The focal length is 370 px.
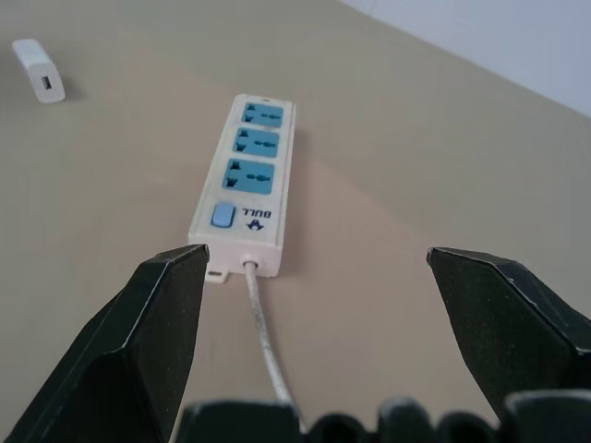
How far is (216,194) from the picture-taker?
23.8 cm

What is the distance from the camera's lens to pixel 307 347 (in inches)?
8.40

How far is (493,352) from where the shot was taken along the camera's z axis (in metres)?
0.074

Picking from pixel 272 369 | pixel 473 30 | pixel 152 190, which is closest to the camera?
pixel 272 369

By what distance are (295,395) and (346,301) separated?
70mm

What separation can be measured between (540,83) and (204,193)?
506mm

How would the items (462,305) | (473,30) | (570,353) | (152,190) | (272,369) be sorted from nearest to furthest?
(570,353), (462,305), (272,369), (152,190), (473,30)

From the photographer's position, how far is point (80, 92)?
1.141 feet

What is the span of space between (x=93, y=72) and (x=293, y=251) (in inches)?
11.64

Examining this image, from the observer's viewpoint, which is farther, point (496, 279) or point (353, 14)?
point (353, 14)

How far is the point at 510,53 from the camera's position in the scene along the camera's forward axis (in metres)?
0.506

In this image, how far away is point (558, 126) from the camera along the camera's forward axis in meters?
0.475

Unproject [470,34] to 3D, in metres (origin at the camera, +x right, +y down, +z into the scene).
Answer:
(0.264, -0.274, 0.529)

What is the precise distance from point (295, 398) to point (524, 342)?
0.498 feet

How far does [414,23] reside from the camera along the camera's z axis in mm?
576

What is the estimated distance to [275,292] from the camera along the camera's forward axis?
236 mm

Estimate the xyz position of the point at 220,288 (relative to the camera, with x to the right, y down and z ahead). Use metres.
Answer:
(-0.045, 0.043, 0.231)

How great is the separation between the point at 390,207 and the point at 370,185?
0.028 m

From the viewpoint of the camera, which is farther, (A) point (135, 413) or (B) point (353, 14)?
(B) point (353, 14)

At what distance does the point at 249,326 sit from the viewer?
0.711 ft

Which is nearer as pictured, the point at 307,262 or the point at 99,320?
the point at 99,320

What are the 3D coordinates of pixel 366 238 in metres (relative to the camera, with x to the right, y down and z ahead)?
(0.058, 0.014, 0.281)

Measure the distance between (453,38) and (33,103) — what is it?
1.820ft
